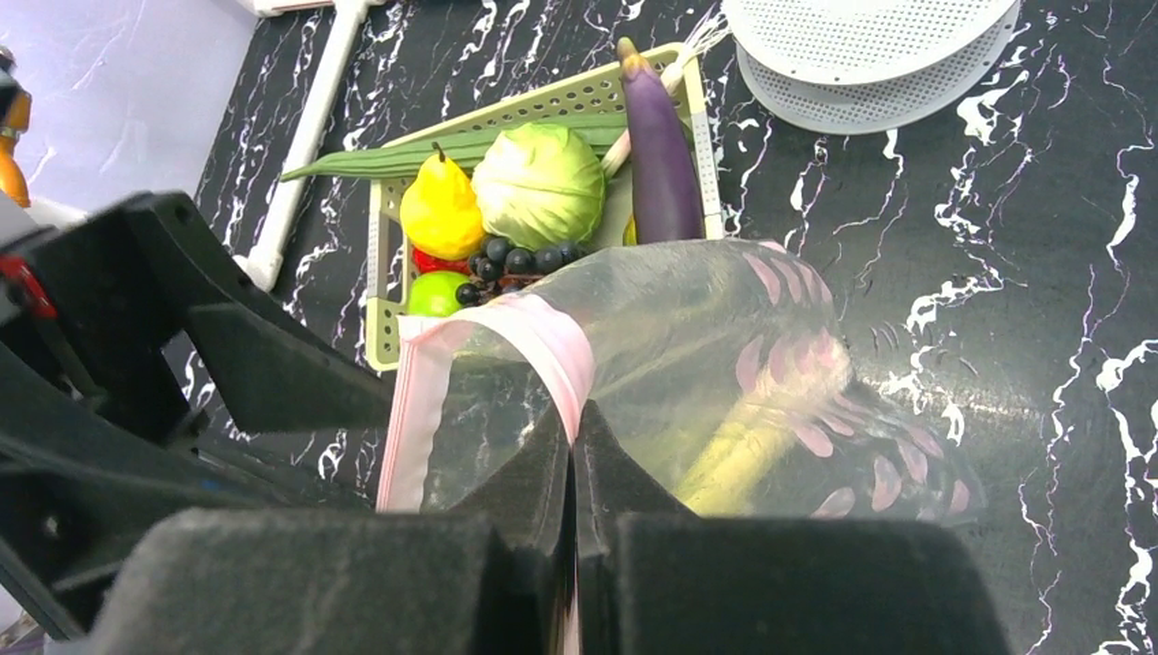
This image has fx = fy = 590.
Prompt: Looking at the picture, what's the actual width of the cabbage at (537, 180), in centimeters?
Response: Approx. 9cm

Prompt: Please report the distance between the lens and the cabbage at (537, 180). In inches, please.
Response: Approx. 16in

